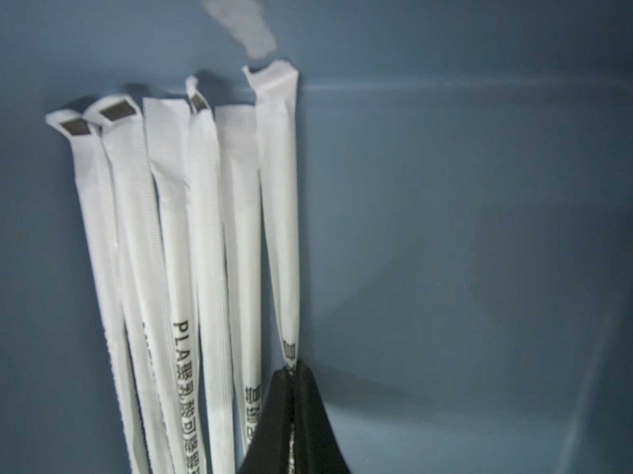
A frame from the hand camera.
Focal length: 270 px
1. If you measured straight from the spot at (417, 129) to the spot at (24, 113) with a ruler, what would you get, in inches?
Approximately 4 in.
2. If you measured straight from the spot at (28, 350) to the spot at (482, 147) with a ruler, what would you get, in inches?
Approximately 6 in.
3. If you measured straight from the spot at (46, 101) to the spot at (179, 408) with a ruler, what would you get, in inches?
Approximately 4 in.
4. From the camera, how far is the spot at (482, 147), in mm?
Approximately 75 mm.
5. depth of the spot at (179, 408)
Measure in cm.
Approximately 10 cm.
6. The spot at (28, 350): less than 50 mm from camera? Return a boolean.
False
